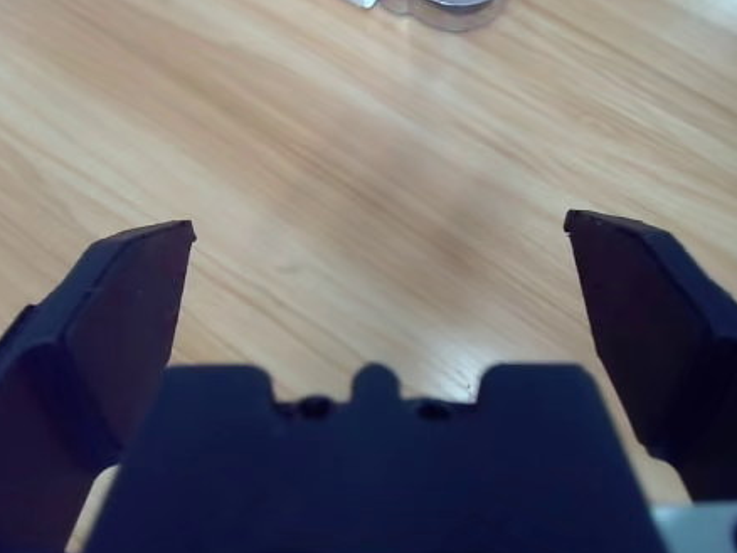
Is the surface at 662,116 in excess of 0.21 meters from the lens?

Yes.

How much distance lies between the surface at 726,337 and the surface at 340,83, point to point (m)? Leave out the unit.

0.255

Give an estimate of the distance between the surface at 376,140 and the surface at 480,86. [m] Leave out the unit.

0.067

